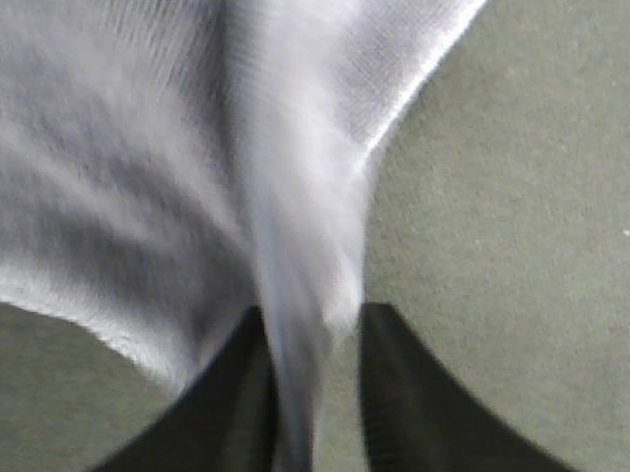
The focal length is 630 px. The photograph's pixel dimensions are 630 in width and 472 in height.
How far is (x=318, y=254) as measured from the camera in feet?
0.526

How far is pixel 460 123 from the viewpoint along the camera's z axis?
0.547 feet

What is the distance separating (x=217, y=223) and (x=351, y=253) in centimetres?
4.0

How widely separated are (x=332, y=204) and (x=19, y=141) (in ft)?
0.237

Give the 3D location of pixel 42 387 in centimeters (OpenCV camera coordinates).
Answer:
(-7.3, 4.0, 17.4)

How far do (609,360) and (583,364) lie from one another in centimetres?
1.0

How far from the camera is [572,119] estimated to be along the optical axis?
17.5 centimetres

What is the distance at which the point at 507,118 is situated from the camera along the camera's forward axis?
170 mm

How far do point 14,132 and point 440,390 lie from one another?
0.103 metres

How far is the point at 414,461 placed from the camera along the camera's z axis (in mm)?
88

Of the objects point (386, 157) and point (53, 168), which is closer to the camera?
point (53, 168)

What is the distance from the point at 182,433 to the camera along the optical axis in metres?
0.078

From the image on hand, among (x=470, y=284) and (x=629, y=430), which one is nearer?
(x=470, y=284)

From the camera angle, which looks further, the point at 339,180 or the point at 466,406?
the point at 339,180

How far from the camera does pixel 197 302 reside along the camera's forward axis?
158 mm

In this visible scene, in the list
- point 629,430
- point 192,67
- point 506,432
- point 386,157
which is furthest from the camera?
point 629,430

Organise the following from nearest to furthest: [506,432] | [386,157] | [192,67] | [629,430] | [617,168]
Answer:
[506,432]
[192,67]
[386,157]
[617,168]
[629,430]

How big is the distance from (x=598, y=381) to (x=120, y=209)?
177 millimetres

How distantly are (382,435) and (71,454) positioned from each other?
11.3cm

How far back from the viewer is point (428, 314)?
0.194m

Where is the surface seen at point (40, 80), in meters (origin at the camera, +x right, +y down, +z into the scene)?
(-0.058, -0.033, 0.131)

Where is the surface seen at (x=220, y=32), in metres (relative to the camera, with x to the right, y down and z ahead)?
(-0.020, -0.044, 0.132)

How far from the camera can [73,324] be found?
16.7 centimetres
